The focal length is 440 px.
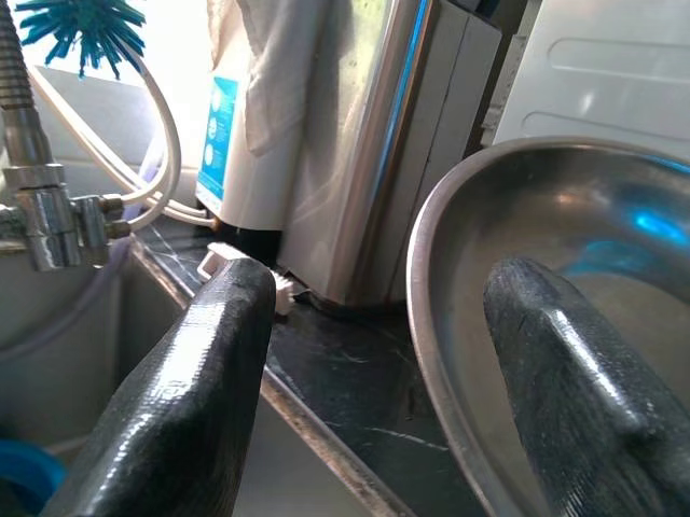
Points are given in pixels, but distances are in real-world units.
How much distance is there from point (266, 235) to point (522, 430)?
1.062ft

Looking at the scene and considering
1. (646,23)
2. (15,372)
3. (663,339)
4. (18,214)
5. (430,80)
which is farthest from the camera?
(646,23)

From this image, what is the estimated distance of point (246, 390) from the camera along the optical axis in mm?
74

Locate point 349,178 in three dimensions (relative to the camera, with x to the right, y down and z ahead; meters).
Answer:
(0.001, -0.055, 0.305)

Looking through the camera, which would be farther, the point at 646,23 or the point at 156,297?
the point at 646,23

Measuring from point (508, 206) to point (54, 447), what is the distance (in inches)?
18.03

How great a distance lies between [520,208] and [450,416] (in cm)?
11.3

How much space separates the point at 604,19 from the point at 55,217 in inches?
21.32

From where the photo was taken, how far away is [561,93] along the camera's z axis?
488mm

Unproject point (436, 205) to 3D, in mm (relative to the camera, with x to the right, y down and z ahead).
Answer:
(29, -17, 144)

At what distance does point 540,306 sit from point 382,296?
264mm

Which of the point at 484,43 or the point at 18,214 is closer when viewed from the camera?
the point at 18,214

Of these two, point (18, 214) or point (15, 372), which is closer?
point (18, 214)

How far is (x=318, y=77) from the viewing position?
1.059 ft

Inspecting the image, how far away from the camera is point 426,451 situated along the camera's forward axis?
212 millimetres

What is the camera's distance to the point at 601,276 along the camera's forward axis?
191 millimetres

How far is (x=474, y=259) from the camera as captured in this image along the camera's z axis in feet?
0.54

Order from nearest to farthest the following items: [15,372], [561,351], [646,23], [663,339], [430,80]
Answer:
[561,351] → [663,339] → [430,80] → [15,372] → [646,23]

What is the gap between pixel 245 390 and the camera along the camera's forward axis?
0.243ft

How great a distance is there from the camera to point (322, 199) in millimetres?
322

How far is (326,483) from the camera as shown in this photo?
0.677 feet

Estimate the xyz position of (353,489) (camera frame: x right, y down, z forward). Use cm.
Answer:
(0.2, 10.8, 19.5)

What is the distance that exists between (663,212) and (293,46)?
26.3 centimetres
